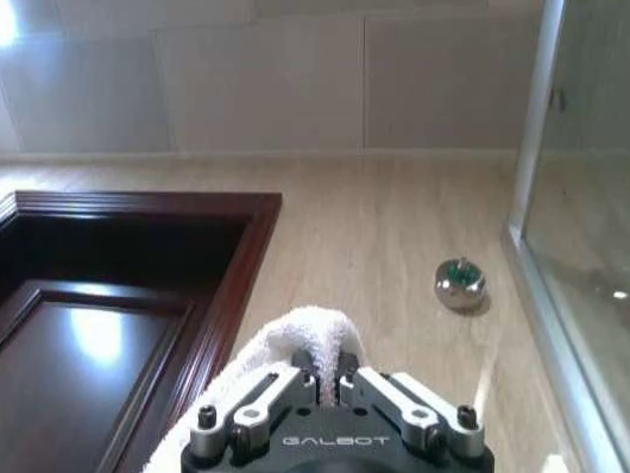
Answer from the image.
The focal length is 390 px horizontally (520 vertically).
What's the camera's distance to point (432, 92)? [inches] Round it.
42

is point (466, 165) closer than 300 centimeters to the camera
Yes

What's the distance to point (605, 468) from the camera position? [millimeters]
450

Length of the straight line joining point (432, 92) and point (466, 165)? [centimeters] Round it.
18

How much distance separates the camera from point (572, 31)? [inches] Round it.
25

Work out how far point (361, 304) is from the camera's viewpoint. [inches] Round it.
29

